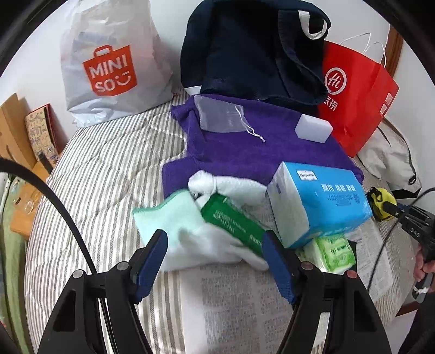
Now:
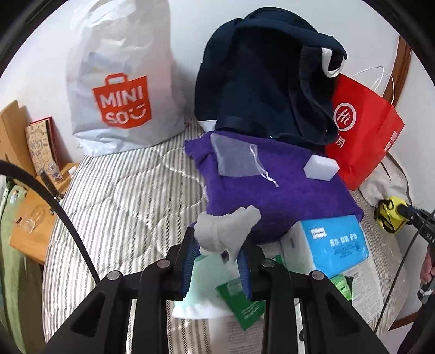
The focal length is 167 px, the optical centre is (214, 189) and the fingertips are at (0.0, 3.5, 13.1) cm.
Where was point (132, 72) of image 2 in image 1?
[116, 43]
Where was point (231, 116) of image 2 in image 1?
[215, 79]
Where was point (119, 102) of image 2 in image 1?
[106, 71]
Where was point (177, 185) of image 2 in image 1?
[159, 141]
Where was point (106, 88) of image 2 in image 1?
[95, 60]
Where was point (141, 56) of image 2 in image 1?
[123, 29]
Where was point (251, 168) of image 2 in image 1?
[236, 125]
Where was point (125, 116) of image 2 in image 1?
[112, 84]
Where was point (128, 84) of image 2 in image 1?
[113, 54]
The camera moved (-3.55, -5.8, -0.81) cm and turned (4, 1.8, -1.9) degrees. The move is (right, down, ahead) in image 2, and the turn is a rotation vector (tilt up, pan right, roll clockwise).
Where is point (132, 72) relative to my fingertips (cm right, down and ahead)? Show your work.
Same point in image 1: (116, 43)
Lens distortion: too large to triangulate
Estimated depth: about 16.1 cm
Right of the camera: about -10.9 cm
Down from the camera: about -15.5 cm
Offset = (right, down, depth) - fingertips = (-10.9, -15.5, 16.1) - (0.0, 3.5, 13.1) = (-10.9, -19.0, 3.0) cm
Between the fingers? no
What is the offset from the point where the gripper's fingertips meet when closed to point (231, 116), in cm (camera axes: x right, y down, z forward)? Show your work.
Same point in image 1: (215, 79)
Lens distortion: too large to triangulate
Estimated depth: about 31.2 cm
Right of the camera: about 3.3 cm
Down from the camera: about -14.6 cm
Offset = (right, down, depth) - fingertips = (3.3, -14.6, 31.2) - (0.0, 3.5, 13.1) = (3.3, -18.1, 18.1) cm
Between the fingers? no
